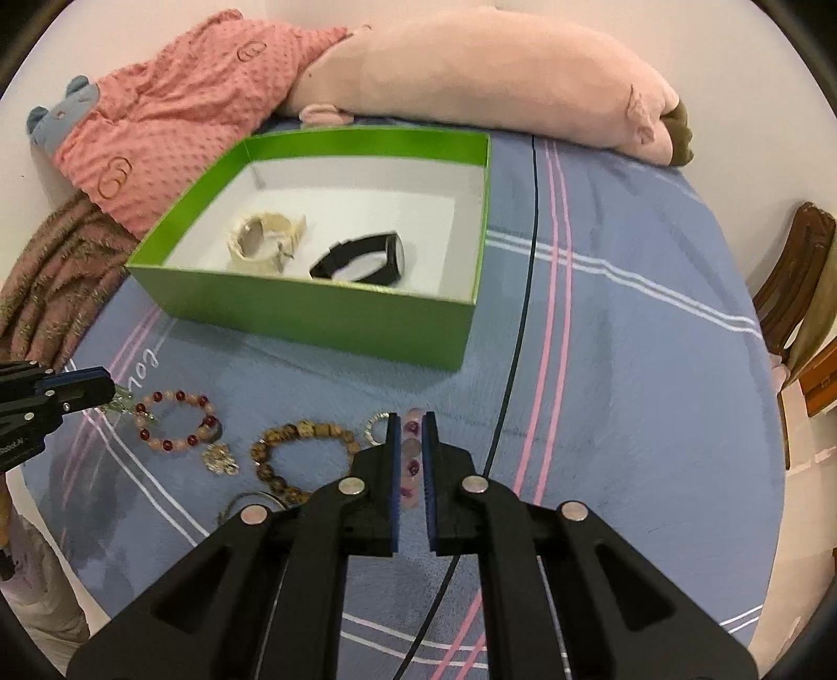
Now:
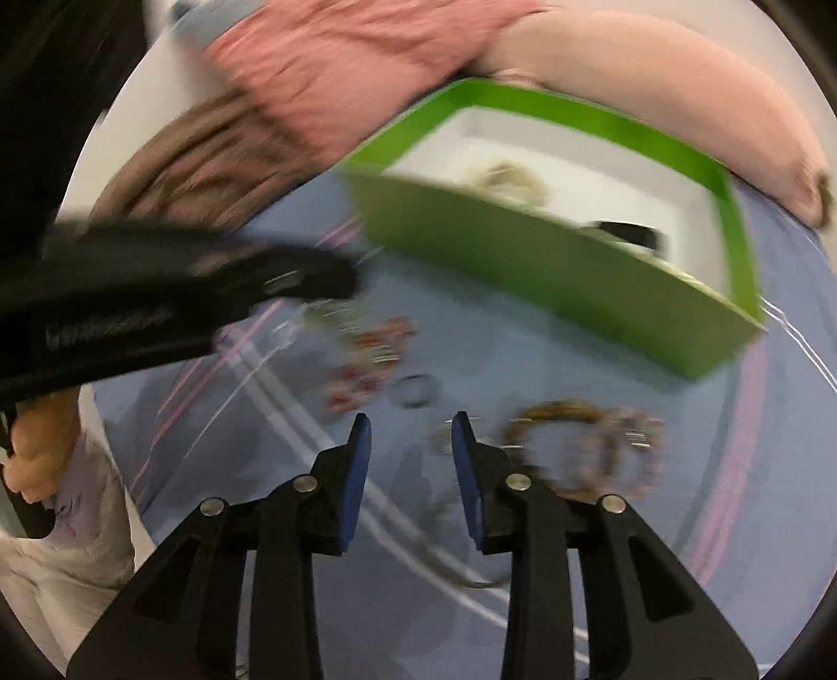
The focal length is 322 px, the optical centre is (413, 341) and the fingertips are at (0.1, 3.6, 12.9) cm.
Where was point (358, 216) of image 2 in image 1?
[156, 300]
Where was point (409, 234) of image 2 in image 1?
[191, 307]
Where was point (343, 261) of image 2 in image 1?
[106, 377]
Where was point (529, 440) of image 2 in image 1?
[270, 458]
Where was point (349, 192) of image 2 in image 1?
[141, 285]
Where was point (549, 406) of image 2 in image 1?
[287, 427]
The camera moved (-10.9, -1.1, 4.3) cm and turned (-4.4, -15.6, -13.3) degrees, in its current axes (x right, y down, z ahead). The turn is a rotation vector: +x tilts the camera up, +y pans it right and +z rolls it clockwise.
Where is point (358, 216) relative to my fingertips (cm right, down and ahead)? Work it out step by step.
Same point in image 1: (156, 300)
Lens distortion: too large to triangulate
Depth by eye: about 22.0 cm
Right of the camera: about -4.0 cm
Down from the camera: about -9.2 cm
Offset = (right, down, depth) - fingertips = (-4.0, -9.2, 22.0) - (0.1, 3.6, 12.9) = (-4.1, -12.8, 9.1) cm
Would the fingertips close on that exact spot? no
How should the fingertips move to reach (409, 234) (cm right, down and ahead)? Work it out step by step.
Same point in image 1: (191, 307)
Lens distortion: too large to triangulate
Depth by eye: about 20.8 cm
Right of the camera: about -0.2 cm
Down from the camera: about -7.2 cm
Offset = (right, down, depth) - fingertips = (-0.2, -7.2, 20.8) - (0.1, 3.6, 12.9) = (-0.3, -10.8, 7.9) cm
Would the fingertips close on that exact spot? no
